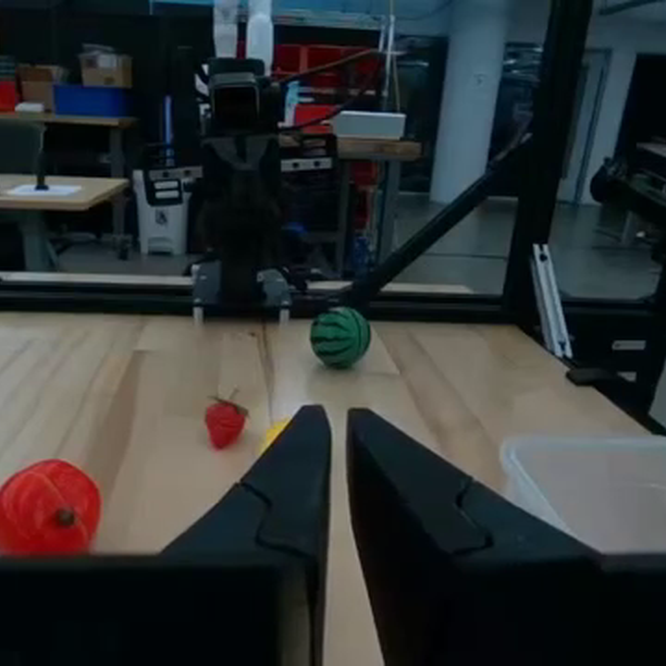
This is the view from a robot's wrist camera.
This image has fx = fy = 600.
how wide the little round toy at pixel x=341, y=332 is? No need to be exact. about 6 centimeters
